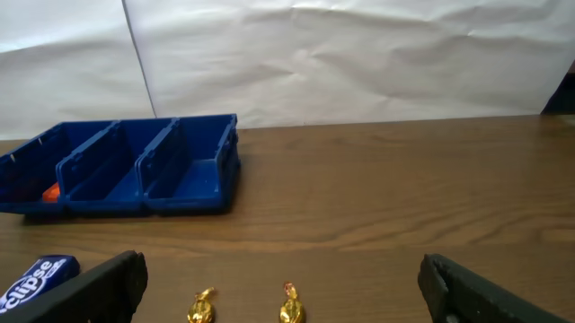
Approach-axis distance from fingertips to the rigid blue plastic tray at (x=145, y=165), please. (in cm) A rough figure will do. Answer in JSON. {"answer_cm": 24}
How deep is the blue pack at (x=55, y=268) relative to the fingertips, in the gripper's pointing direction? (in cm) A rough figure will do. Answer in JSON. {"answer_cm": 13}
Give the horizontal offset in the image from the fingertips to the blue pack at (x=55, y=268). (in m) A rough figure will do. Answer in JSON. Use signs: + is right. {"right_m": -0.23}
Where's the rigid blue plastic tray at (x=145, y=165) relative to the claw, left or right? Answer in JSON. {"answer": "left"}
